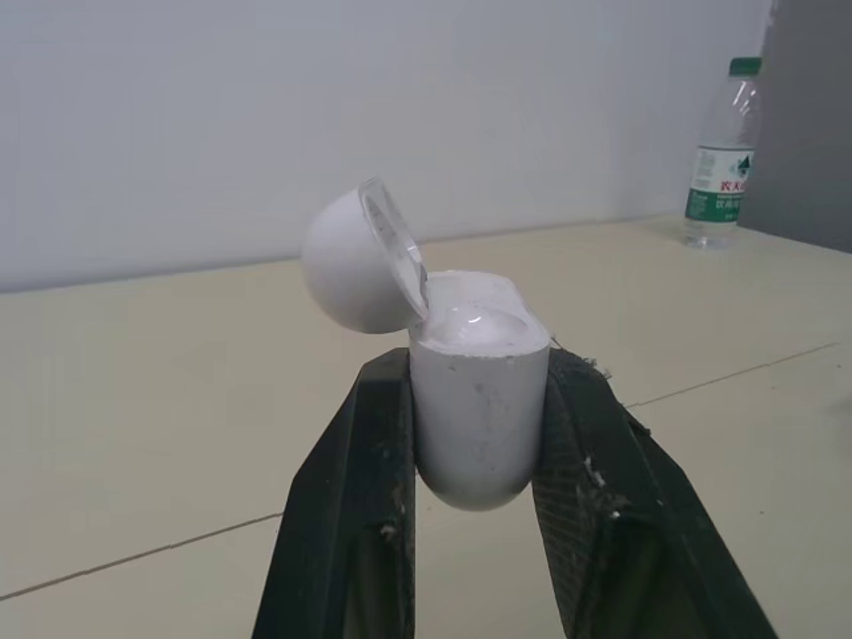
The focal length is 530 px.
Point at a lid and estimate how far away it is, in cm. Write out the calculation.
Position in the image: (362, 262)
Edge pixels: (331, 206), (394, 331)
Apparent size = √((394 − 331)² + (331 − 206)²) = 140 px
Physical size ≈ 2.0 cm
Depth = focal length × physical size ÷ apparent size = 530 × 2.0 ÷ 140 = 7.6 cm
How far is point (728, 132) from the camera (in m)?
0.631
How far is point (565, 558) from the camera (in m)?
0.069
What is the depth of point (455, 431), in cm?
7.5
